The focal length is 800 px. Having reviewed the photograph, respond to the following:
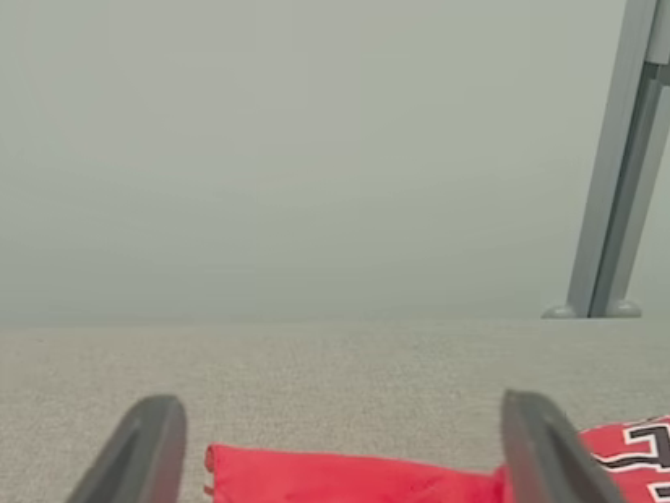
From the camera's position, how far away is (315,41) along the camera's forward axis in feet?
2.366

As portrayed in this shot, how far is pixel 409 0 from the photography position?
71.8 cm

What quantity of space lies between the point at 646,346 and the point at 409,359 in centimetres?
15.3

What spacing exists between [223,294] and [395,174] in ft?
0.677

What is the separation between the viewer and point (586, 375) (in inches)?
17.66

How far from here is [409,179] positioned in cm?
77.6

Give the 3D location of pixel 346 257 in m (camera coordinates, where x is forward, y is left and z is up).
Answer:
(0.798, -0.011, -0.007)

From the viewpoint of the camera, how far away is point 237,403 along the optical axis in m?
0.413

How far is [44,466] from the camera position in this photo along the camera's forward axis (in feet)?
1.172

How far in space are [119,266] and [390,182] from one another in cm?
27.3

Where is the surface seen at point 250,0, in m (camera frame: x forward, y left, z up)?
(0.704, 0.071, 0.209)

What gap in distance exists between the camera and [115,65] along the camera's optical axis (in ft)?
2.326

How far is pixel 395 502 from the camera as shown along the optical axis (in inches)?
11.79

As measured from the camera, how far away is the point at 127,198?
29.61 inches

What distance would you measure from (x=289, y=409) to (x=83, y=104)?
42.2cm

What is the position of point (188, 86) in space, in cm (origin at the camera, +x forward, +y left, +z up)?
(72.2, 12.7, 14.2)

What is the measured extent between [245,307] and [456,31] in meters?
0.328

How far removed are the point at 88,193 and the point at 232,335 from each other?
0.312m
